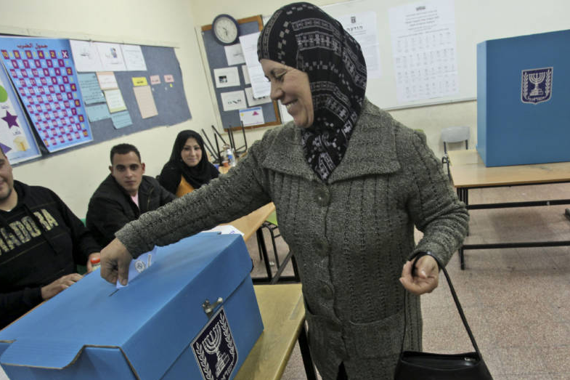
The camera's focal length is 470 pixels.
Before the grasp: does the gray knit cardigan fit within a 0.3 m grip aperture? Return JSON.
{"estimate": false}
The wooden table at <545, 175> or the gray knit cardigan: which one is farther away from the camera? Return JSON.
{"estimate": "wooden table"}
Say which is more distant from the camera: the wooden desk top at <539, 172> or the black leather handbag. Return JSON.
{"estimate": "wooden desk top"}
